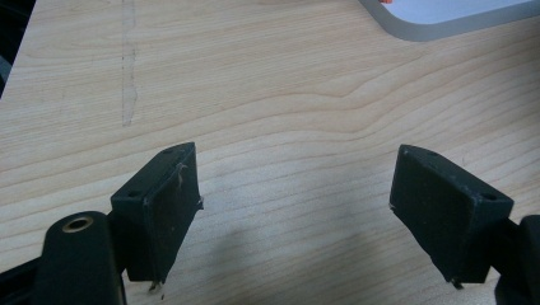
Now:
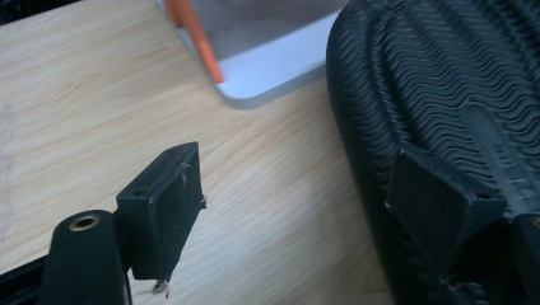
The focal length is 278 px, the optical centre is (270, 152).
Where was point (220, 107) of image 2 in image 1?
[379, 33]
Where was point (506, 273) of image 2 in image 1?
on the gripper
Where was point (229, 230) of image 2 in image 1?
hidden
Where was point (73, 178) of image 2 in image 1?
[204, 77]
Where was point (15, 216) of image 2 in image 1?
[143, 104]
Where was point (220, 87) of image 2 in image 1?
[386, 7]
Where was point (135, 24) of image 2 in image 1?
out of view
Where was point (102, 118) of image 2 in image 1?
[234, 23]
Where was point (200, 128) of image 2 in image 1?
[353, 52]
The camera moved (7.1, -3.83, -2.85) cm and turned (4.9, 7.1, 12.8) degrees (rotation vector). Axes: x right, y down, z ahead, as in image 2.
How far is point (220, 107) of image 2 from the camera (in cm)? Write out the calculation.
In image 1: (379, 33)
Lens distortion: small
With the camera's turn undone = (379, 33) rotated by (-4.9, -7.1, -12.8) degrees = (314, 48)
Parallax in x = 314 - 220 = 94 px
Pixels from centre = 314 - 270 = 44 px
Depth = (focal length * move right - pixels from centre * move ahead) / parallax = (278 * 7.1 - 44 * (-2.85)) / 94 = (1973.8 - (-125.4)) / 94 = 2099.2 / 94 = 22.3 cm
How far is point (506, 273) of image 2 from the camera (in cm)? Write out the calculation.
In image 1: it moves with the camera, so can't triangulate
Depth ~ 6.2 cm
